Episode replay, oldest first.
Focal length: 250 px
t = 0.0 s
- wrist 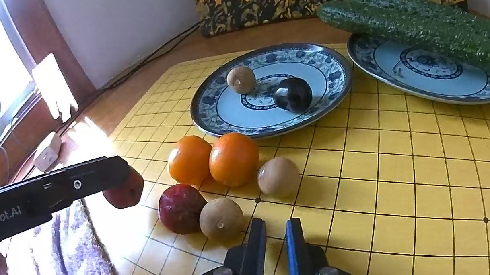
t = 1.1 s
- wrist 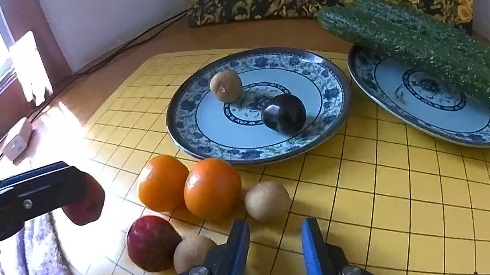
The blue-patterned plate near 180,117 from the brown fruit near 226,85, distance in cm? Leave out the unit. 4.6
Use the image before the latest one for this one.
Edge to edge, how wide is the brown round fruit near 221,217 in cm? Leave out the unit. 2.5
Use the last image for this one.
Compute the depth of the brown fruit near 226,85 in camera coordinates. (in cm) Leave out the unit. 18.4
